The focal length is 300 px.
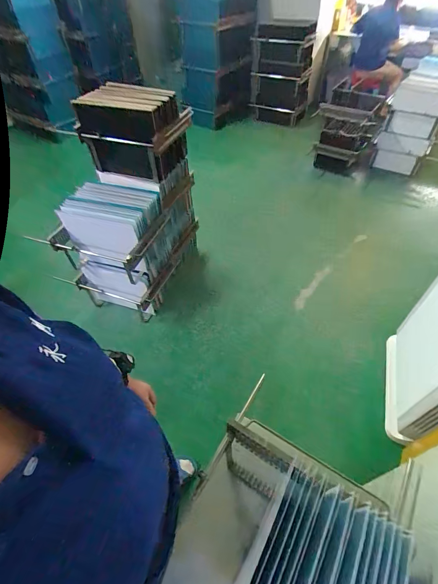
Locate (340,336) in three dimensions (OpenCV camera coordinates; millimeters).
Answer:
(787, 287, 1946)

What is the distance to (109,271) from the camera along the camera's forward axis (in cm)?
173.7

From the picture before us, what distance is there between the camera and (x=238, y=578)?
72.6 centimetres

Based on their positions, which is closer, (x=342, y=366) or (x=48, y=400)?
(x=48, y=400)

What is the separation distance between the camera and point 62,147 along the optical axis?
5.736ft

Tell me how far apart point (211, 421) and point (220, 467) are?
612mm

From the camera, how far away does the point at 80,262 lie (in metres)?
1.727

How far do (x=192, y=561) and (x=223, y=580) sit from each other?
0.084 m

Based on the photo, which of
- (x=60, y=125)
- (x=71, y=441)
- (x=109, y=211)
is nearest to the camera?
(x=71, y=441)

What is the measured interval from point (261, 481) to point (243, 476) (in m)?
0.057

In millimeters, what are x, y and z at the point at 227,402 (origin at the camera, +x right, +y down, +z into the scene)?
(43, 552, 1493)

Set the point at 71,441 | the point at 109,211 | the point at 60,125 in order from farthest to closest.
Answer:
the point at 60,125 → the point at 109,211 → the point at 71,441

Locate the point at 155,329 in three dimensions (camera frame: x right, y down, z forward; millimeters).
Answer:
(-387, 228, 1842)

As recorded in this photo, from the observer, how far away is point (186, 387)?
154.1 cm

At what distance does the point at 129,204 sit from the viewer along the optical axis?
1.638 meters

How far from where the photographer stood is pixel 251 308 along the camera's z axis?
6.736 ft

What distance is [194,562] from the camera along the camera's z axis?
749mm

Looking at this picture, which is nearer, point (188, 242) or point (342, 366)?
point (342, 366)

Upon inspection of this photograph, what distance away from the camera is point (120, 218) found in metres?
1.470

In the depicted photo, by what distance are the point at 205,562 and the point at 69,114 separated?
2.020m

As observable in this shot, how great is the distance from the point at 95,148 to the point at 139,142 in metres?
0.388

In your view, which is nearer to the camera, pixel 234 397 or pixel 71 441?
pixel 71 441

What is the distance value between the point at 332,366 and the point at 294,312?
395 mm
